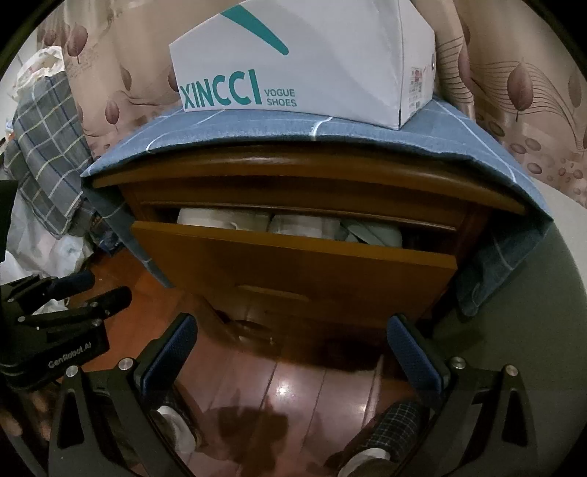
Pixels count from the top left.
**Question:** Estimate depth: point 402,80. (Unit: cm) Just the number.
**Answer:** 9.7

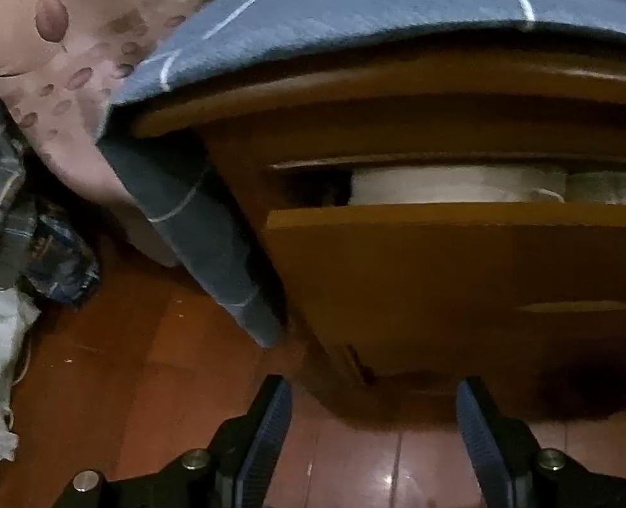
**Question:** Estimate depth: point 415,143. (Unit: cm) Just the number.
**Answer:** 18.3

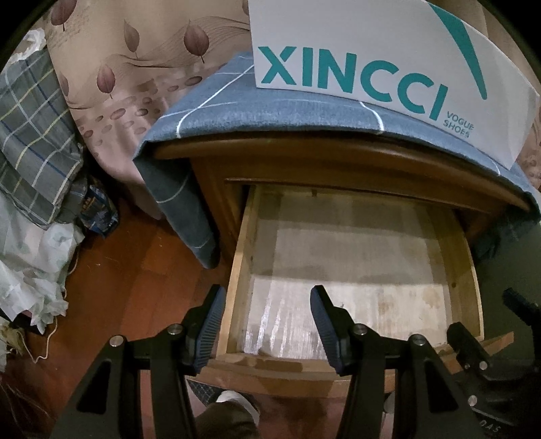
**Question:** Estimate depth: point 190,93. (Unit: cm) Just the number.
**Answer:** 16.3

